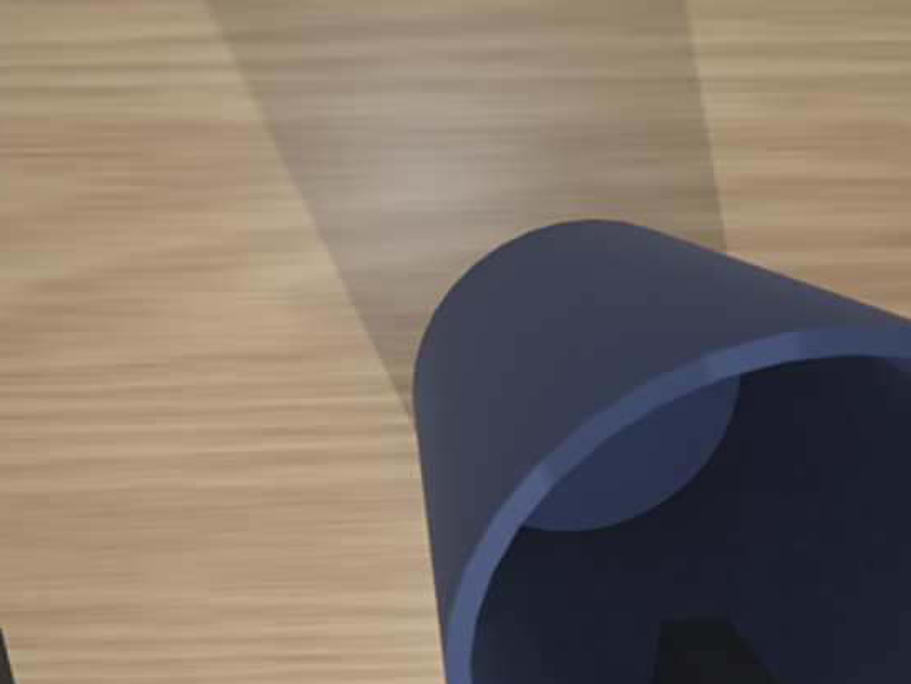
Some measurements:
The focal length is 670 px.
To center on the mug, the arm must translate right.
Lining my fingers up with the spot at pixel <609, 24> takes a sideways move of 54 millimeters to the right.
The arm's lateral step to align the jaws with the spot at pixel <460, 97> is 24 millimeters to the right.
